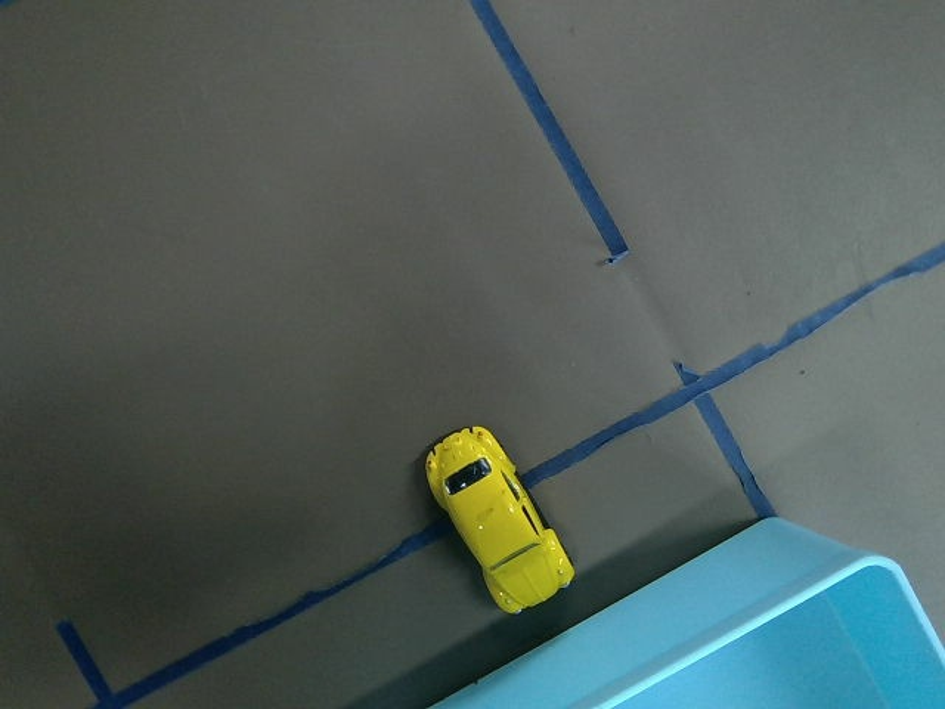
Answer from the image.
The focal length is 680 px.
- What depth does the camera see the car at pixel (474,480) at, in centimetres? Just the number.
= 37
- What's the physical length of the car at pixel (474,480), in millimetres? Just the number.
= 105
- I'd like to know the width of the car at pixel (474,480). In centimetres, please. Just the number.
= 4
